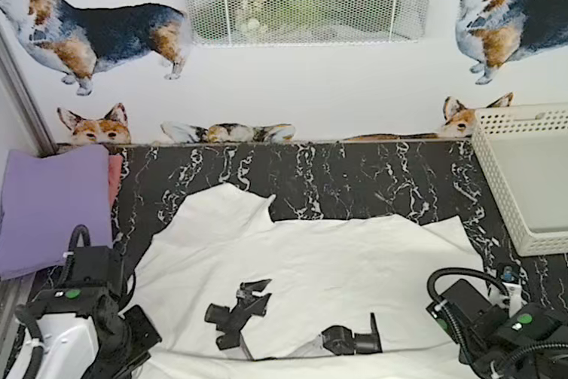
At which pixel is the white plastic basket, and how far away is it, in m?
(542, 157), 1.228 m
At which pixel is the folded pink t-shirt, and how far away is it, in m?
(115, 162), 1.182 m
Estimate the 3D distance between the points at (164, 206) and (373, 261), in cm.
43.0
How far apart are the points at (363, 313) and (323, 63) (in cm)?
49.4
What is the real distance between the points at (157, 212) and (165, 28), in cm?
35.7
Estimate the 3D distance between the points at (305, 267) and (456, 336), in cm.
39.0
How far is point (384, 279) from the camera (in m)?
1.029
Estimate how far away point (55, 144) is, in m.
1.258
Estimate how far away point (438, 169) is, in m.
1.201
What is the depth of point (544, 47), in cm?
111.3
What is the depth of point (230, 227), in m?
1.106
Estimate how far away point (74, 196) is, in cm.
108.4
